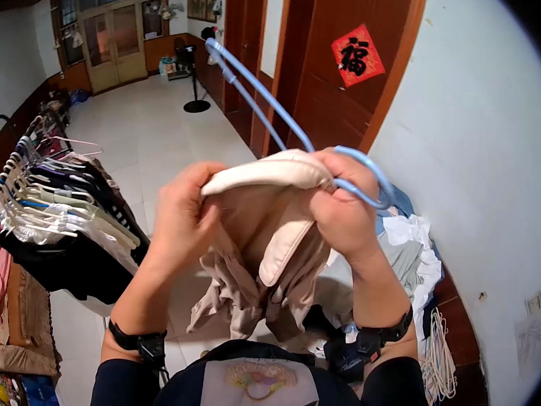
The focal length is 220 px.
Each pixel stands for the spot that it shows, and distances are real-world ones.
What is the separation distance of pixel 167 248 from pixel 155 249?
0.062 ft

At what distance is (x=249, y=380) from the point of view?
0.22 metres

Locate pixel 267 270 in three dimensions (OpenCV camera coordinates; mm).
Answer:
(-3, 75, 237)

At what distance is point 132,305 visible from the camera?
0.20 meters

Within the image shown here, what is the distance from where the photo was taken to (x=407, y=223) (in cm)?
77.5

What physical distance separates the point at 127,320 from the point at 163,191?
0.18 metres

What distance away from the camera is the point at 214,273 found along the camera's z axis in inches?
14.20

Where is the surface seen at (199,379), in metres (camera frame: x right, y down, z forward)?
(-0.084, 0.221, 0.199)

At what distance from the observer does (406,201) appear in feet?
2.67

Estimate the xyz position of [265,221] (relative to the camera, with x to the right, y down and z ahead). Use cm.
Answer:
(-0.7, 2.5, 29.9)

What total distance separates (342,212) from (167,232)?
16.0 cm

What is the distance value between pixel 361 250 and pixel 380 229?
2.205 feet

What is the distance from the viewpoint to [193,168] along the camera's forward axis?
20.5 centimetres

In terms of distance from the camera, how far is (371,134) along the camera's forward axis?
960 millimetres

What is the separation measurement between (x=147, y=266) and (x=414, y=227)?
0.92 m

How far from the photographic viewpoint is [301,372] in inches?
9.28

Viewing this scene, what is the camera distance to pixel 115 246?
47.4cm

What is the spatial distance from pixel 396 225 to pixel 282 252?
0.74 meters
